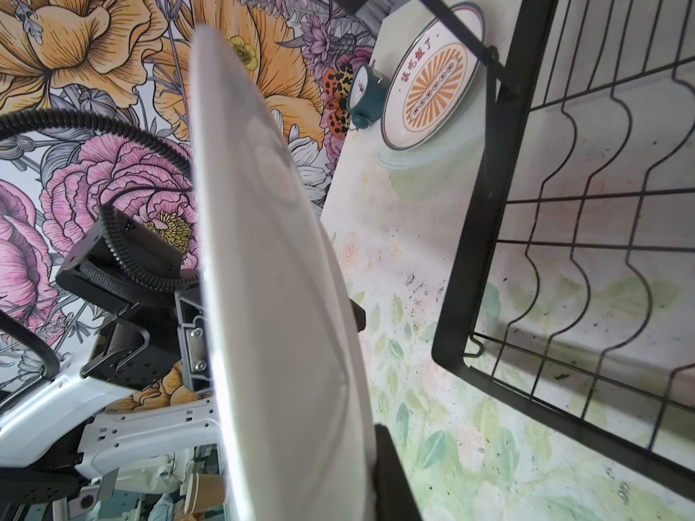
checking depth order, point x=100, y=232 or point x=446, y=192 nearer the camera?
point x=100, y=232

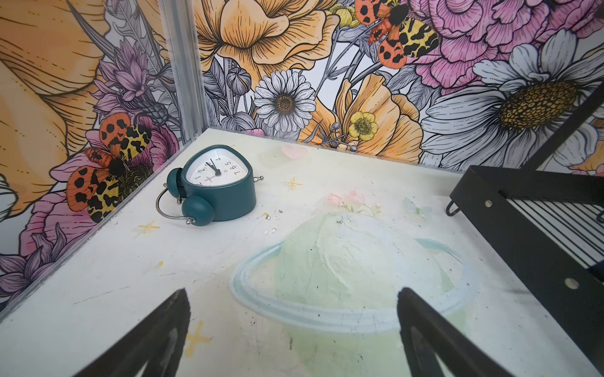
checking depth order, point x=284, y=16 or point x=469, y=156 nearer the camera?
point x=284, y=16

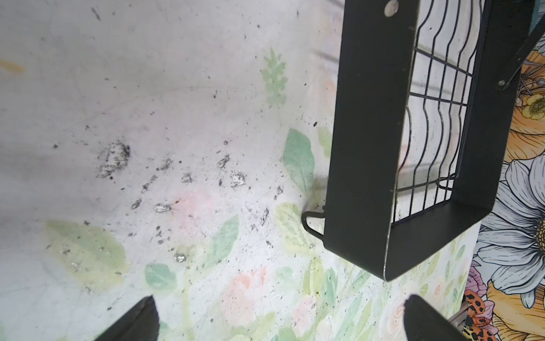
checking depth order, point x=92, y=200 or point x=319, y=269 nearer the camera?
point x=92, y=200

